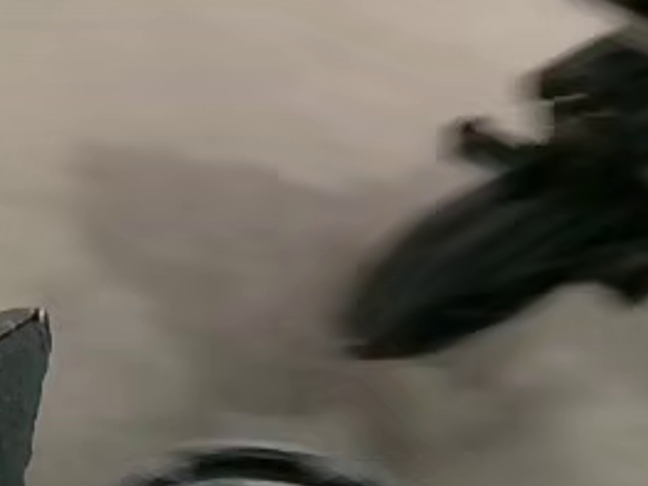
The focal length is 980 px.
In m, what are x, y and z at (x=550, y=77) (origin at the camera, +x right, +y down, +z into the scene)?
(0.055, -0.040, 0.245)

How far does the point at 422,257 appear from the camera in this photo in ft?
0.742

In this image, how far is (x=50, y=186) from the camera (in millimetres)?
265

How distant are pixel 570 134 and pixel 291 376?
89mm

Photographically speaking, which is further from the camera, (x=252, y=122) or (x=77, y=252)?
(x=252, y=122)

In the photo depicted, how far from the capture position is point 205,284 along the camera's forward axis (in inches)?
10.09

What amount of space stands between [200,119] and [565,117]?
0.120m

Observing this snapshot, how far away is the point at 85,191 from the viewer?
0.268 meters

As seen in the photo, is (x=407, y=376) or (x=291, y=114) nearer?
(x=407, y=376)

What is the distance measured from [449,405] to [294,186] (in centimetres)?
8.3

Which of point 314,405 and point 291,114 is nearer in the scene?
point 314,405

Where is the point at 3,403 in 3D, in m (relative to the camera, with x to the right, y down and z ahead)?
(-0.029, 0.015, 0.089)

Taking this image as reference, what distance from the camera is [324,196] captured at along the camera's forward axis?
0.996 ft

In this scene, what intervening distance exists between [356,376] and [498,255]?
0.172 feet

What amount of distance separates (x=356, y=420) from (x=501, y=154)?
0.253 feet

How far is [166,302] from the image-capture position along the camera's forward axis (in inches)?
9.72

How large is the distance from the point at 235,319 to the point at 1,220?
6.5cm

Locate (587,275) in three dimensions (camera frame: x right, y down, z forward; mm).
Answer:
(64, 8, 244)

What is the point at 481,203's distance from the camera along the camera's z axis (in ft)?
0.784

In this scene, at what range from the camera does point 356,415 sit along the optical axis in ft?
0.810

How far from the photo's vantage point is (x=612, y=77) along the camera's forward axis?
0.779ft
